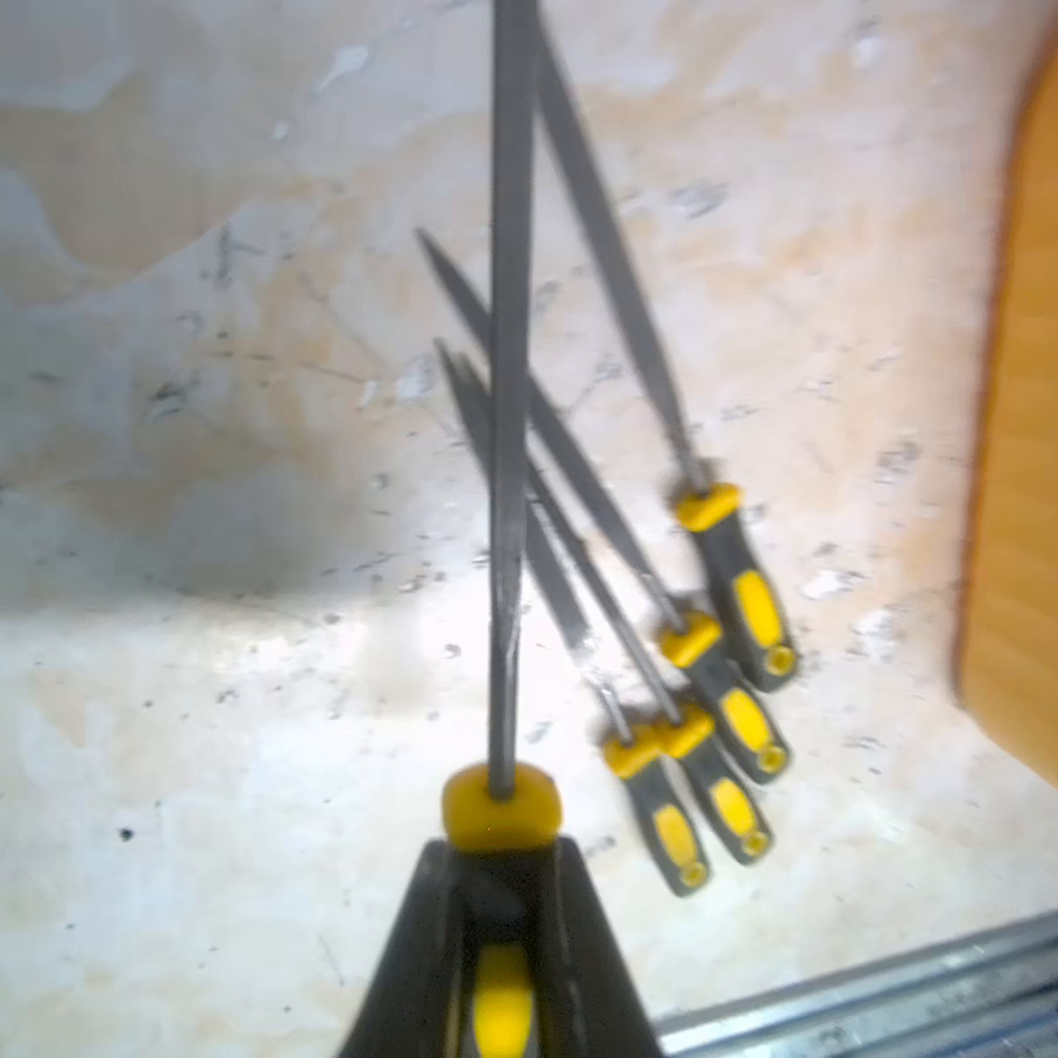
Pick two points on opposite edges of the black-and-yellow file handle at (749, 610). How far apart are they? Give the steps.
Actual span: about 6.0 cm
Endpoints: (704, 494), (779, 687)
Span in the image = sqrt((779 - 704)^2 + (687 - 494)^2) = 207 px
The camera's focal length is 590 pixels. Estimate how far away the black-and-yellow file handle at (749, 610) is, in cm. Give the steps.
Depth = focal length * actual span / span in the image = 590 * 6.0 / 207 = 17.1 cm
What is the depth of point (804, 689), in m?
0.198
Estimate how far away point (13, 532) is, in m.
0.120
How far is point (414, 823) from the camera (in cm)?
16.7
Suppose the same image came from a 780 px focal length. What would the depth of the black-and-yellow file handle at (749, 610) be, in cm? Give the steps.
Depth = focal length * actual span / span in the image = 780 * 6.0 / 207 = 22.6 cm
